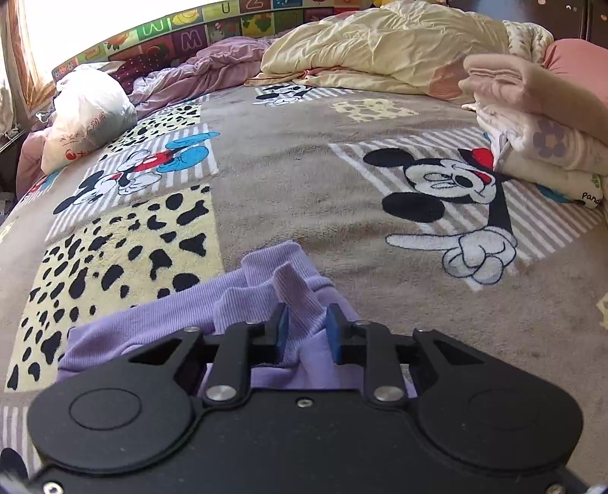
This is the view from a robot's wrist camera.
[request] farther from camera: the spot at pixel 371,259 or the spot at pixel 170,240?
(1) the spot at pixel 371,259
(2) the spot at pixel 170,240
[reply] 2
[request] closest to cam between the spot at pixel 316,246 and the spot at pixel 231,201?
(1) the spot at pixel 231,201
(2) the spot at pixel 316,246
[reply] 2
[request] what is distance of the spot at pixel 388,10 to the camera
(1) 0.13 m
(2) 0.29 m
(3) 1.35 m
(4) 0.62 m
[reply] 4
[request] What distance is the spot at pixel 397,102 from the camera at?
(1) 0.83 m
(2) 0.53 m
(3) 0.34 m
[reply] 2
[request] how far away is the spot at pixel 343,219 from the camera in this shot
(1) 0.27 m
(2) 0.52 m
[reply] 1
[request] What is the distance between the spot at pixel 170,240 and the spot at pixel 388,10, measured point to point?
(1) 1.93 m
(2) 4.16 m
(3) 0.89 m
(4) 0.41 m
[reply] 3
